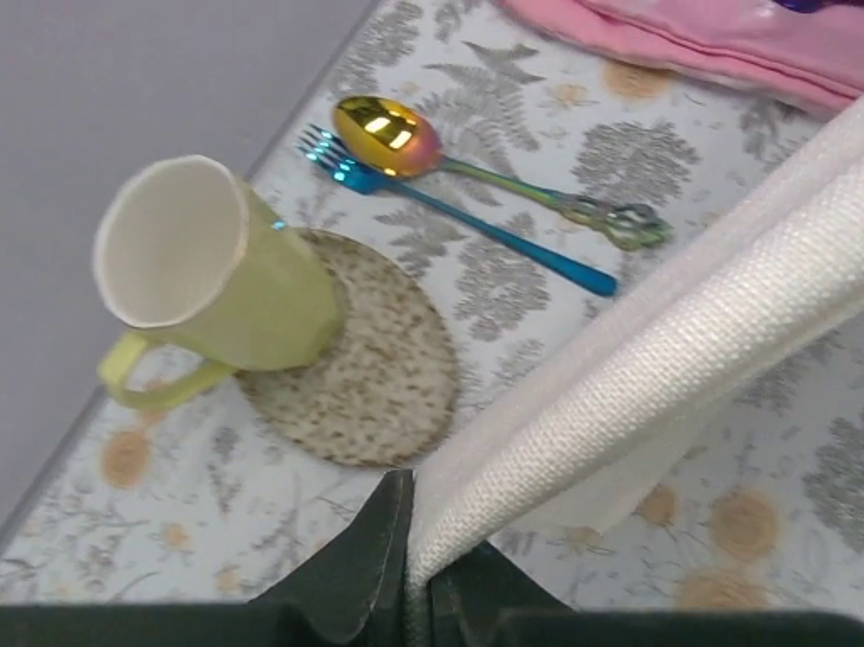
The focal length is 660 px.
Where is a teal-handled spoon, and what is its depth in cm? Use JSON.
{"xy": [388, 135], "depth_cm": 37.6}
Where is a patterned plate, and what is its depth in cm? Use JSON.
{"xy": [373, 405], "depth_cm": 36.5}
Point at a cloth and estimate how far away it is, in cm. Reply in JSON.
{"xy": [817, 59], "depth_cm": 31.6}
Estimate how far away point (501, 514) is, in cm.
9.1
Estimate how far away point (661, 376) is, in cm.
8.1
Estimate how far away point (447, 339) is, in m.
0.356
